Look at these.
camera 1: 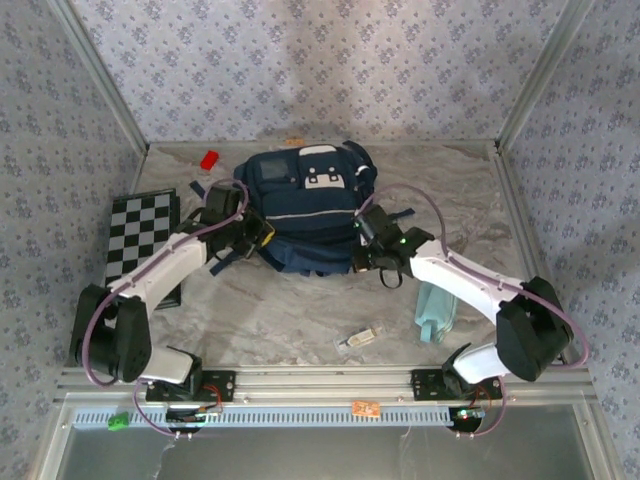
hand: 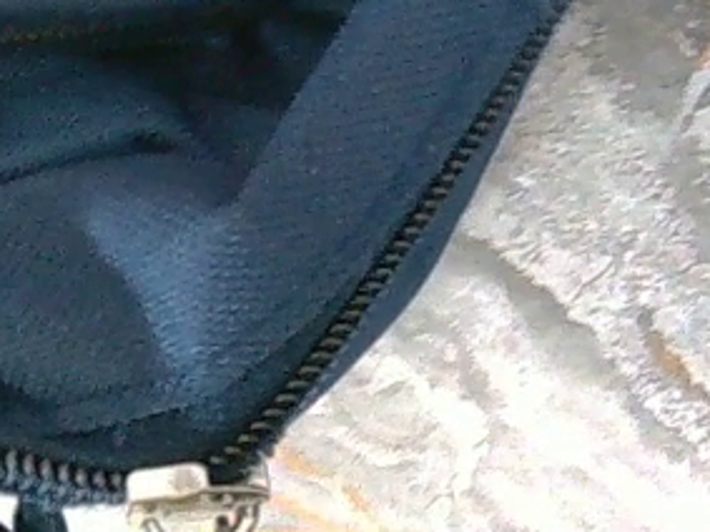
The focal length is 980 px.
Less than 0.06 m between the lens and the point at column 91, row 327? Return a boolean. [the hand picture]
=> False
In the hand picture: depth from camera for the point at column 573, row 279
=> Approximately 0.193 m.
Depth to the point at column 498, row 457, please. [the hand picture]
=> Roughly 0.192 m.
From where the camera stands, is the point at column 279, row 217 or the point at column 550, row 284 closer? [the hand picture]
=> It looks like the point at column 279, row 217 is nearer.
